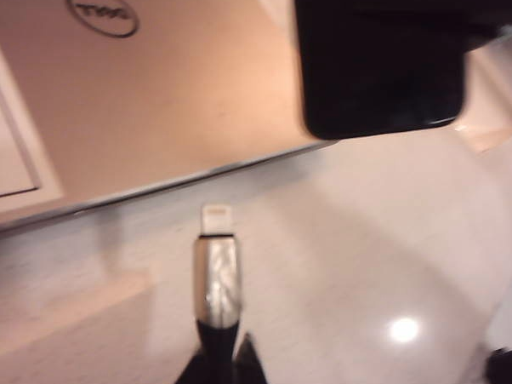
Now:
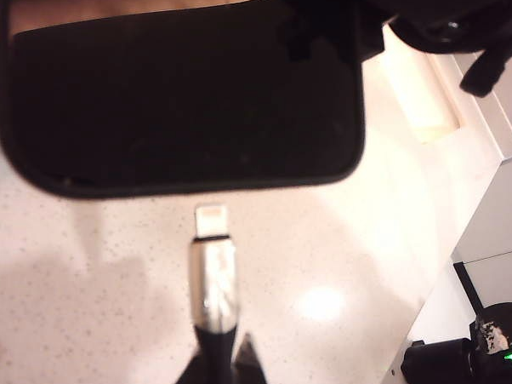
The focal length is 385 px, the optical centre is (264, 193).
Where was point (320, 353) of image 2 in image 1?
[393, 352]
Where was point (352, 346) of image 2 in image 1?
[424, 346]
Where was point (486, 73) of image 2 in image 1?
moved
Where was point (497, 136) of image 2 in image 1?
out of view
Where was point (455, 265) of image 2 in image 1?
out of view
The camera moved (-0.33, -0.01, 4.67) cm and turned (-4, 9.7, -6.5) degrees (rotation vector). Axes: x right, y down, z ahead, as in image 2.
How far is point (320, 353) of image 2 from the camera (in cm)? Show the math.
Same point in image 1: (393, 352)
Lens distortion: small
Without the rotation = (393, 352) rotated by (4, -9.7, 6.5) degrees = (306, 325)
Disparity in y = 325 - 353 = -28 px
Pixels from centre = 325 - 193 = 132 px
Depth = (focal length × move down - pixels from centre × move ahead) / disparity = (385 × (-0.01) - 132 × 4.67) / (-28) = (-3.85 - 616.44) / (-28) = -620.29 / (-28) = 22.2 cm
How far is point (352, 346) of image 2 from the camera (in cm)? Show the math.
Same point in image 1: (424, 346)
Lens distortion: small
Without the rotation = (424, 346) rotated by (4, -9.7, 6.5) degrees = (334, 321)
Disparity in y = 321 - 346 = -25 px
Pixels from centre = 321 - 193 = 128 px
Depth = (focal length × move down - pixels from centre × move ahead) / disparity = (385 × (-0.01) - 128 × 4.67) / (-25) = (-3.85 - 597.76) / (-25) = -601.61 / (-25) = 24.1 cm
